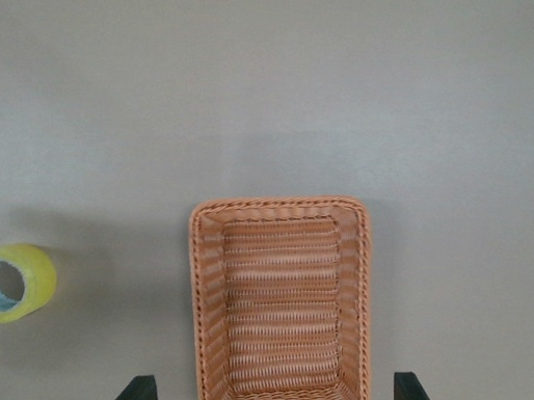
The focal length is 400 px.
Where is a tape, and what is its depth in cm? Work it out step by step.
Pixel: (32, 285)
Opposite edges: (12, 244), (12, 321)
Size in the image = 321 - 244 = 77 px
True size ≈ 10.9 cm
Distance = focal length · true size / size in the image = 400 · 10.9 / 77 = 56.6 cm
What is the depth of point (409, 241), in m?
0.609
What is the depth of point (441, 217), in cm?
60.6
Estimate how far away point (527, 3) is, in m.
0.572
